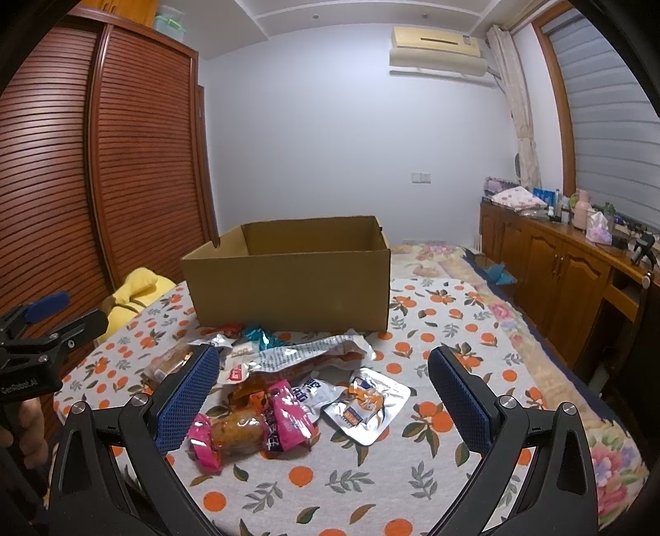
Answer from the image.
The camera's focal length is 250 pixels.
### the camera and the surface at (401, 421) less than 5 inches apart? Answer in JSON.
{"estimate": false}

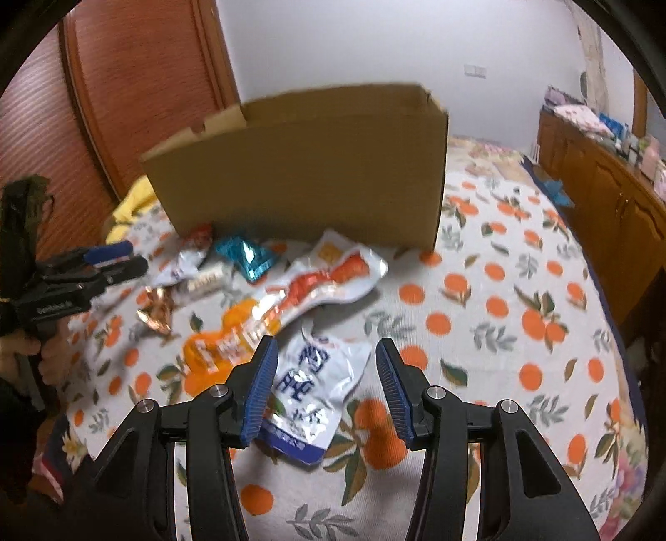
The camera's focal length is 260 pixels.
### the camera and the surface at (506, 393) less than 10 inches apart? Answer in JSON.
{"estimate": true}

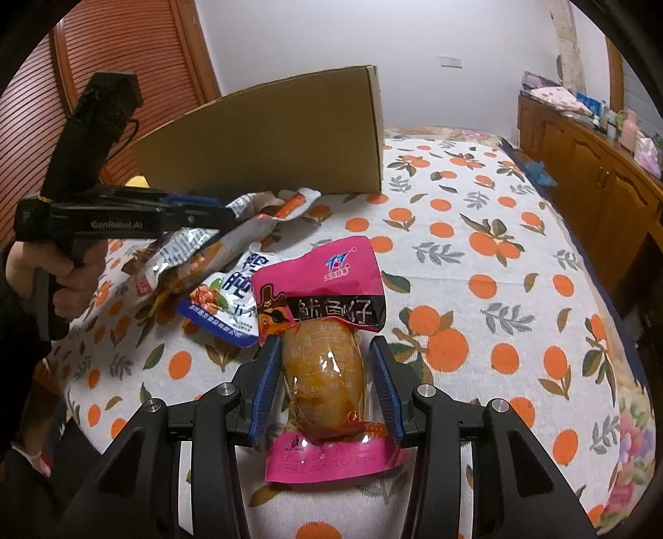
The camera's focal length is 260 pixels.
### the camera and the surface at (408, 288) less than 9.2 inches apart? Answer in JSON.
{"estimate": true}

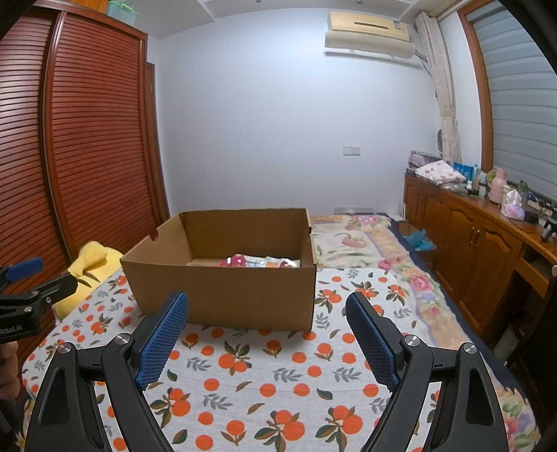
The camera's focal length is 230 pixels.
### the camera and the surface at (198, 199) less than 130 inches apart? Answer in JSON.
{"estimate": true}

